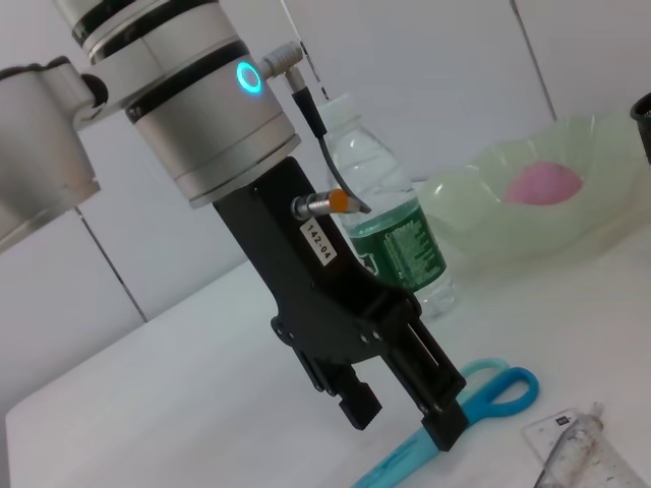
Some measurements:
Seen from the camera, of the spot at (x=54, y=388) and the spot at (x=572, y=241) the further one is the spot at (x=54, y=388).
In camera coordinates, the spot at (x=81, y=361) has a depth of 827 mm.
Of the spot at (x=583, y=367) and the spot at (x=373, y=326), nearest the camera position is the spot at (x=373, y=326).
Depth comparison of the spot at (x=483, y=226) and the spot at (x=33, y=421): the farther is the spot at (x=33, y=421).
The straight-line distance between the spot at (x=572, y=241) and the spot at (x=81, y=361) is 646 mm.
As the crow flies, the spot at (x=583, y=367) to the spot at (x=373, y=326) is 141 mm.
